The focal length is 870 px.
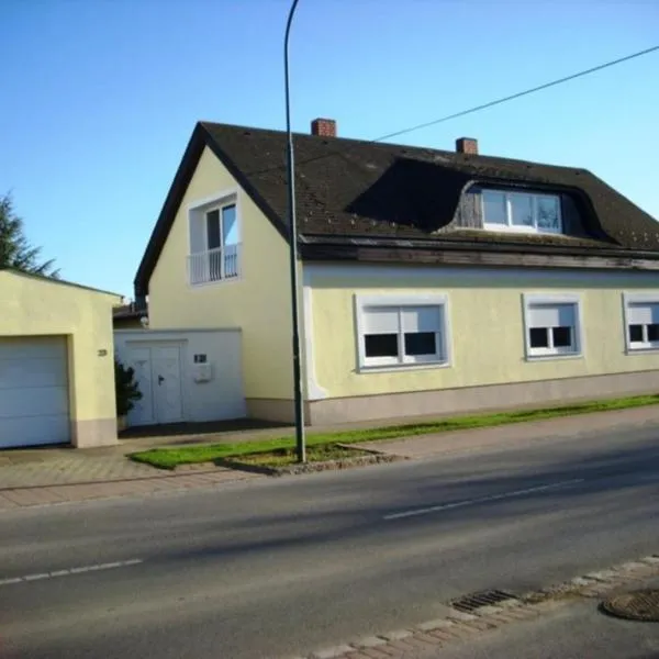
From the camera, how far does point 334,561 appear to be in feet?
24.1

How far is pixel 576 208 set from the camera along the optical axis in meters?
26.2

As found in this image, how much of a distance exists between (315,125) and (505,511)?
2100 cm

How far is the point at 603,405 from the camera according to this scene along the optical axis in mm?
21219

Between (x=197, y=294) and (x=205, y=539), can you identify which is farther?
(x=197, y=294)

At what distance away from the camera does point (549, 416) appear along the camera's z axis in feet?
64.3

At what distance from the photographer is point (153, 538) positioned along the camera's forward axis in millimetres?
8727

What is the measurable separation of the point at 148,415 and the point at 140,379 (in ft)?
3.04

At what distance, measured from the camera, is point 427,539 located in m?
8.06

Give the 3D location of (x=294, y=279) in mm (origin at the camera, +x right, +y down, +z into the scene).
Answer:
(-581, -839, 14562)

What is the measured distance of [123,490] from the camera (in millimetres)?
12258

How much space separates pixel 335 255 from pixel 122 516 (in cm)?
1084

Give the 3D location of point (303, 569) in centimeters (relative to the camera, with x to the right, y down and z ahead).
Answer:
(-21, 197, 711)

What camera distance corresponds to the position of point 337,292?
20.3 m

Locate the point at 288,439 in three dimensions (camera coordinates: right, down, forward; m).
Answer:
(-0.80, 2.14, 16.83)

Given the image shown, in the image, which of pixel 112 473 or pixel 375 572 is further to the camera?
pixel 112 473

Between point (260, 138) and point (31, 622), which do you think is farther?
point (260, 138)

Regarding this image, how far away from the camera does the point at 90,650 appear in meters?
5.27

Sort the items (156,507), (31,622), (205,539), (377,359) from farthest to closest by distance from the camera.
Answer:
1. (377,359)
2. (156,507)
3. (205,539)
4. (31,622)

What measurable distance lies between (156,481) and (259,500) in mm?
2602

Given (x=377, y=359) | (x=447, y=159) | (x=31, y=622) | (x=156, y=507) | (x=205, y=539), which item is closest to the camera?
(x=31, y=622)

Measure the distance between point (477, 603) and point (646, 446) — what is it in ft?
30.7

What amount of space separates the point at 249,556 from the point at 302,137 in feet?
62.0
